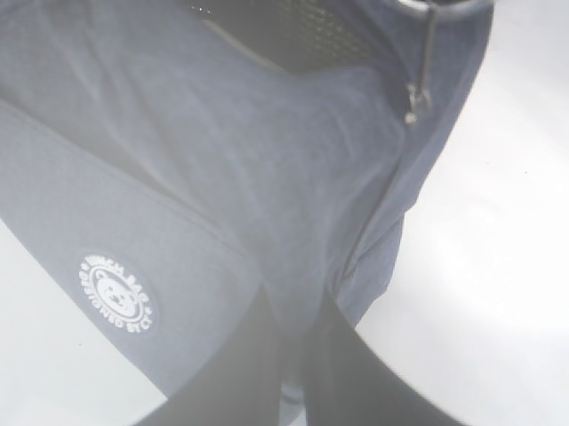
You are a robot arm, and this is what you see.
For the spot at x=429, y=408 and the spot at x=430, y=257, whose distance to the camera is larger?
The spot at x=430, y=257, I'd say.
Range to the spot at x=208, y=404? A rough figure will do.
It's about 7cm away.
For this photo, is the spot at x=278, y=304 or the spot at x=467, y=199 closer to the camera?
The closer one is the spot at x=278, y=304.
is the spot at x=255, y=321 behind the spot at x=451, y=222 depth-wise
No.
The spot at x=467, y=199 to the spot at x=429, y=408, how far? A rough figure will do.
Just about 26cm.
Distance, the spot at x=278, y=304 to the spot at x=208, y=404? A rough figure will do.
Roughly 4cm in a straight line.
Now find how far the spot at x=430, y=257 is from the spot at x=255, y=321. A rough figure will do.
Just about 21cm.
